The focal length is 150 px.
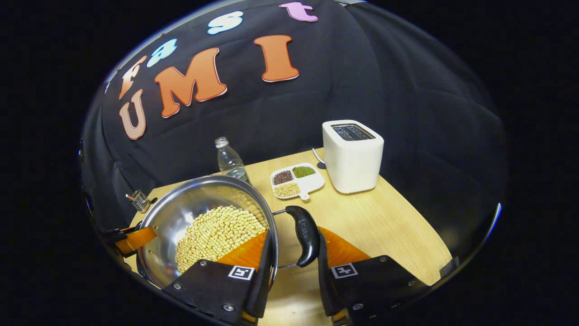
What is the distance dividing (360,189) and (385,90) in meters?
0.61

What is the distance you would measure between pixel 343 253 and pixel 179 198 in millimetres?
270

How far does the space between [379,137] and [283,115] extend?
420mm

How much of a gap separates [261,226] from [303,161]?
398 mm

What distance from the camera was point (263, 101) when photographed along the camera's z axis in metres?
0.54

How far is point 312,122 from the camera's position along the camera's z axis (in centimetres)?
63.0

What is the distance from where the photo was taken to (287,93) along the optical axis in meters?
0.54

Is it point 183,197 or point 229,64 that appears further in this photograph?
point 229,64

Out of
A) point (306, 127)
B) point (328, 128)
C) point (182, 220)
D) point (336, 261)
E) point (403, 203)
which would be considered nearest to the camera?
point (336, 261)

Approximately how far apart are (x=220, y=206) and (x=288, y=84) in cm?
55.8

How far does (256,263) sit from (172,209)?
8.80 inches

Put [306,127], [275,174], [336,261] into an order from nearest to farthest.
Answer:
[336,261]
[275,174]
[306,127]

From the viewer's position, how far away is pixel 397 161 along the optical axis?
0.64 m

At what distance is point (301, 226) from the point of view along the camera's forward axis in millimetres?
126

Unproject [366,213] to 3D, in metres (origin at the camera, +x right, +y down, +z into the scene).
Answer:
(0.173, 0.121, 0.282)

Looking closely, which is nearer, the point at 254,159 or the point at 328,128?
the point at 328,128

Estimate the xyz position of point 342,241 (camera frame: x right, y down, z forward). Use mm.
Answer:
(44, 72, 101)

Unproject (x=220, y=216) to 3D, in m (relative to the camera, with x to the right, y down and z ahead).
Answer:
(-0.115, 0.093, 0.204)

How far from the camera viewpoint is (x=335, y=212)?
1.015 ft

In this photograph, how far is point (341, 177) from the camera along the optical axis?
32.8 cm

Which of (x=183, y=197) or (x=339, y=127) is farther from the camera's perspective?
(x=339, y=127)

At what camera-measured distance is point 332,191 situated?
0.38 meters

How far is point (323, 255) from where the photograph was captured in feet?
0.28
